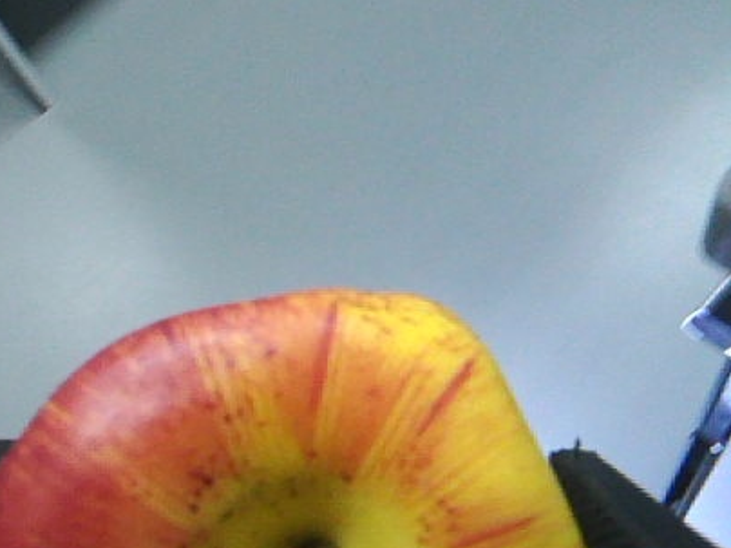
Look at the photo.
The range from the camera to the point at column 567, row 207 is 1.32 m.
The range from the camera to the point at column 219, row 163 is 1.45 m.
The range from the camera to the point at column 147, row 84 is 1.56 m.
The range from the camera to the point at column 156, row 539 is 0.09 m.
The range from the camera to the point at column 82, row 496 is 0.09 m.
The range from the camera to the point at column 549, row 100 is 1.42 m.
